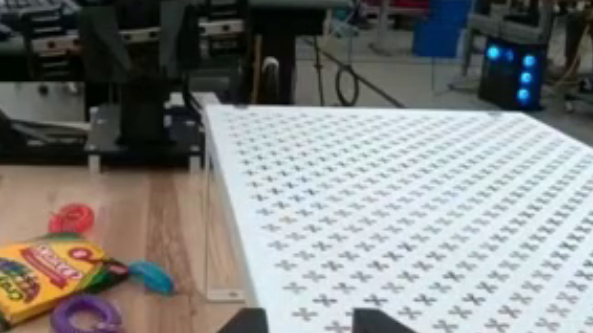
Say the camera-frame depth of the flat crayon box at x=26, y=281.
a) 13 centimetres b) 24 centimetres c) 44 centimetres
c)

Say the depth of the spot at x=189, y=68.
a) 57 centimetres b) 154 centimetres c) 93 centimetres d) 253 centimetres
a)

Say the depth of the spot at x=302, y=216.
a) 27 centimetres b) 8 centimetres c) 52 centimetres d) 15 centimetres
a)

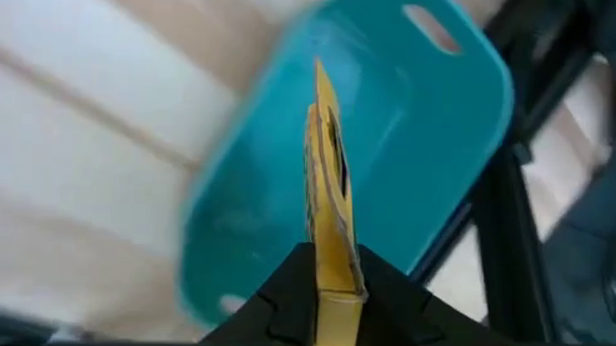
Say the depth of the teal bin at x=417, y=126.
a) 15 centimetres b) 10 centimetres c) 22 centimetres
c)

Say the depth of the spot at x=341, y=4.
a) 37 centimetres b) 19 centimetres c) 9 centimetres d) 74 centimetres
b)

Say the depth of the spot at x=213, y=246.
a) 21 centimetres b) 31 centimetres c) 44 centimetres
a)

